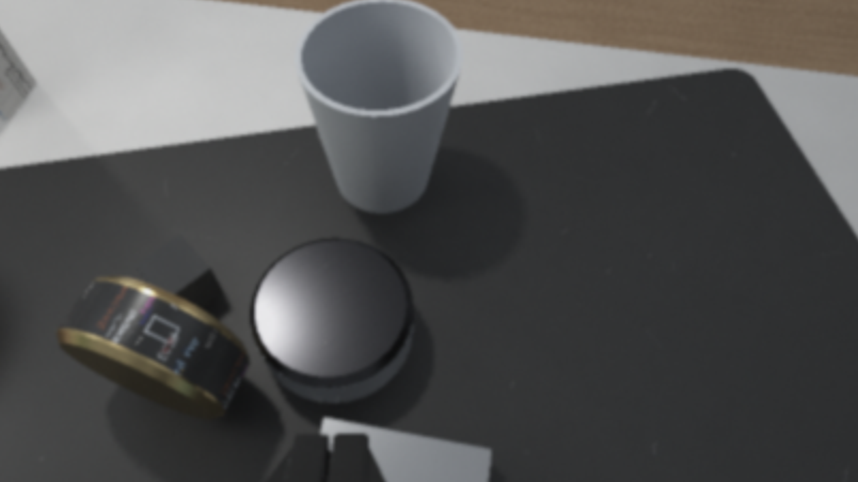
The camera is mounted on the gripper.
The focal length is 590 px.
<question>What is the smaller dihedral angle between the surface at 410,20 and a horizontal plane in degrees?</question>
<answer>82°</answer>
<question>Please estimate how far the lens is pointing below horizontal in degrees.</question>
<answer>58°</answer>
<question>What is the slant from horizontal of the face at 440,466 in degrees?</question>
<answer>0°</answer>
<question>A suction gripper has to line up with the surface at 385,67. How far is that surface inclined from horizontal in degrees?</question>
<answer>82°</answer>
